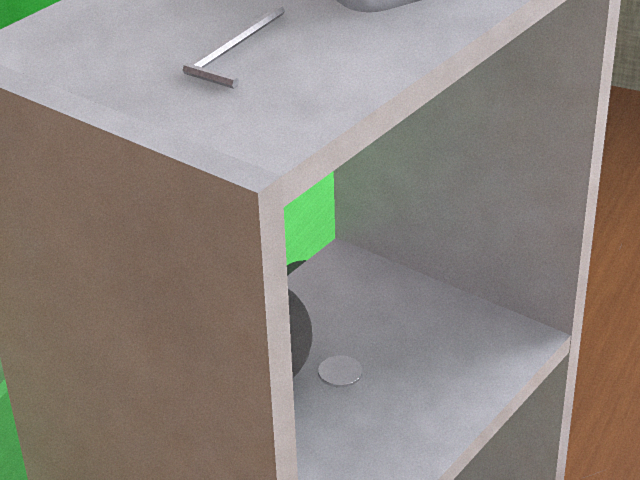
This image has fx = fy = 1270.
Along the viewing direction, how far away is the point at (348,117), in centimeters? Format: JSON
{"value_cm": 43.0}

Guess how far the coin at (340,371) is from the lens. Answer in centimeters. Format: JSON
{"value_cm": 65.3}

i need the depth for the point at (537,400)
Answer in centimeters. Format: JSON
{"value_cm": 71.4}

